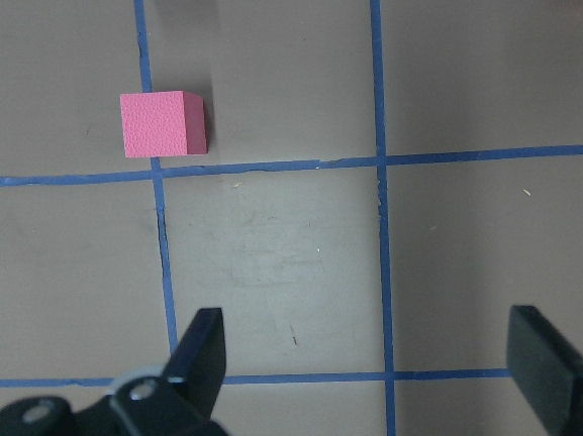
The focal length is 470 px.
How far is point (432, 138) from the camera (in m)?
0.483
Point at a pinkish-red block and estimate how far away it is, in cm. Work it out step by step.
Position in the image: (163, 123)
Edge pixels: (122, 127), (203, 121)
Size in the image = sqrt((203 - 122)^2 + (127 - 121)^2) = 81 px
True size: about 7.8 cm
Depth = focal length * true size / size in the image = 470 * 7.8 / 81 = 45.3 cm
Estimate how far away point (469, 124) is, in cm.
47.9
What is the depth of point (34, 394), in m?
0.552
